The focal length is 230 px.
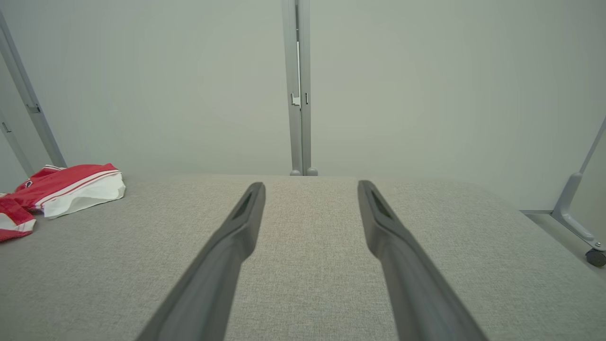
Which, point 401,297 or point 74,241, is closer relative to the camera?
point 401,297

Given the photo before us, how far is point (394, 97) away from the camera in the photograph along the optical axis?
2.280 ft

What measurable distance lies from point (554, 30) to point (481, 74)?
21.5 cm

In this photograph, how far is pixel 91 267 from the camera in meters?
0.268

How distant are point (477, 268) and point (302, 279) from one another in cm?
20.5

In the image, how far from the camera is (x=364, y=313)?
218 mm

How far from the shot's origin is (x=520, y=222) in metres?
0.349

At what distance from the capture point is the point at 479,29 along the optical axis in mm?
603

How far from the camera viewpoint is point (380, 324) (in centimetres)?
21.0

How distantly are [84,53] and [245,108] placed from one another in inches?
21.61

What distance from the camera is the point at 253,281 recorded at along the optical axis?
0.248 meters

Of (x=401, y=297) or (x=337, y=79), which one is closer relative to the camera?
(x=401, y=297)

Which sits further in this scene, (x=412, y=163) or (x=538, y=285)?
(x=412, y=163)

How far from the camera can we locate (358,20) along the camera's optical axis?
619mm

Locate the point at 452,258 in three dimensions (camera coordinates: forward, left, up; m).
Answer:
(0.277, -0.181, -0.108)

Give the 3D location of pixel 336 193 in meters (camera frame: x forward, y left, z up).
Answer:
(0.415, -0.059, -0.044)

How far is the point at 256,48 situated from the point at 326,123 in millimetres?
302
